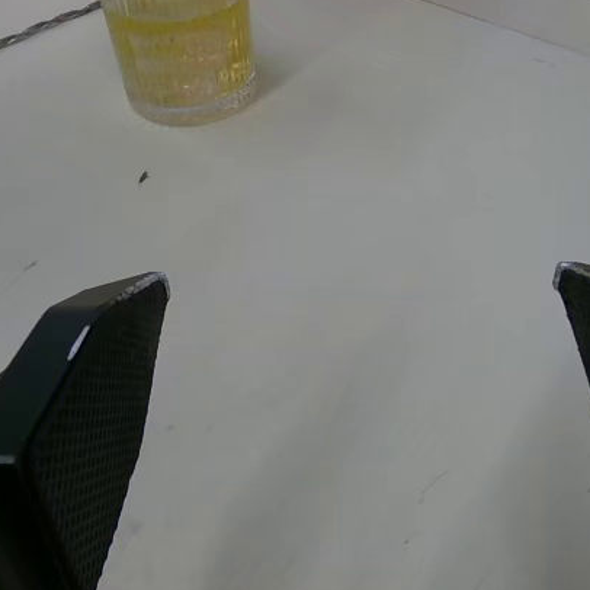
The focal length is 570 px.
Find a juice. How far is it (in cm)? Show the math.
Position in the image: (180, 34)
Edges: (119, 56), (249, 34)
Size in the image = sqrt((249 - 119)^2 + (56 - 34)^2) = 132 px
Actual size: about 6.3 cm
Depth = focal length * actual size / size in the image = 570 * 6.3 / 132 = 27.2 cm
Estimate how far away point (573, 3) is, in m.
0.368
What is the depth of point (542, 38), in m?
0.339
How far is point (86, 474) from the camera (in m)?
0.067
